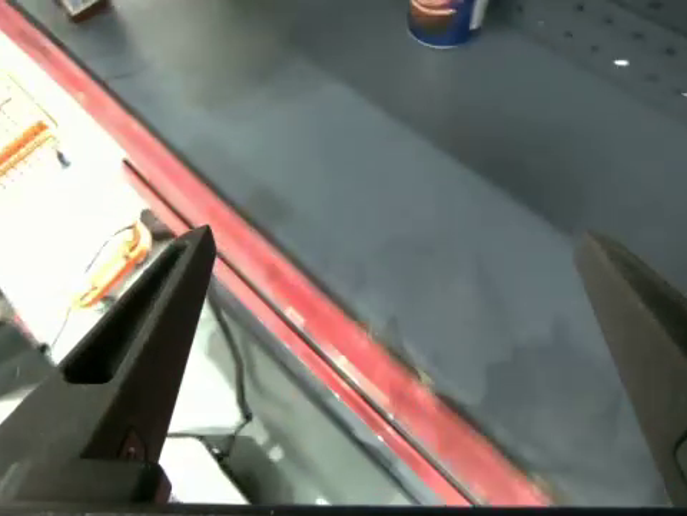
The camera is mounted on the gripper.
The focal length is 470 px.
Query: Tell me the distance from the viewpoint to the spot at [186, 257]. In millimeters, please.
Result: 107 millimeters
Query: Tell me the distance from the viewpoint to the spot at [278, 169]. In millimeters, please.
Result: 370 millimeters
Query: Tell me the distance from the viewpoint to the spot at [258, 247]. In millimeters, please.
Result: 339 millimeters
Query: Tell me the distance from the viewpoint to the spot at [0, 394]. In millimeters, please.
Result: 425 millimeters
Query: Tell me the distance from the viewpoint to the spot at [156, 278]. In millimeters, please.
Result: 101 millimeters
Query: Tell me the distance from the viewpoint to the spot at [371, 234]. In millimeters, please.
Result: 336 millimeters
